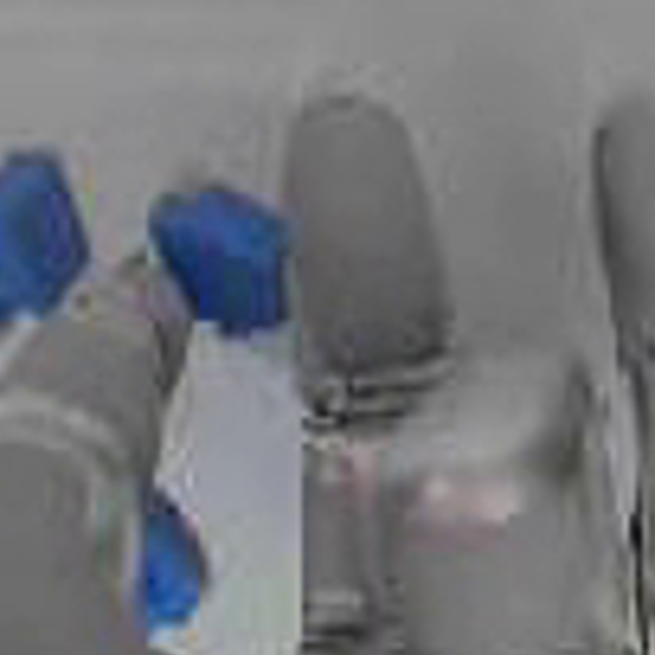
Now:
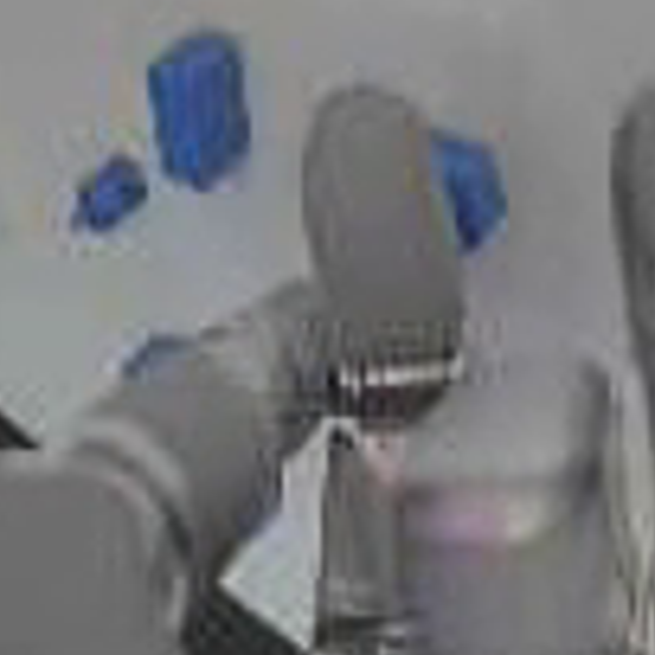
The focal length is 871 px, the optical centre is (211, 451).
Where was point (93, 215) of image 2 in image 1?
out of view
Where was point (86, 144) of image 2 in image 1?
out of view
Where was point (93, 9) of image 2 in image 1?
out of view
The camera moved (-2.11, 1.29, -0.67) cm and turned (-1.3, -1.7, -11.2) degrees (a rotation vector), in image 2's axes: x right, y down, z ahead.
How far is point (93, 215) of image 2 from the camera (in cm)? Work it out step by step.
In image 1: out of view, so can't triangulate
Estimated depth ≈ 23.0 cm
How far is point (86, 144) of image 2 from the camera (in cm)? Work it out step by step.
In image 1: out of view, so can't triangulate
Estimated depth ≈ 23.8 cm
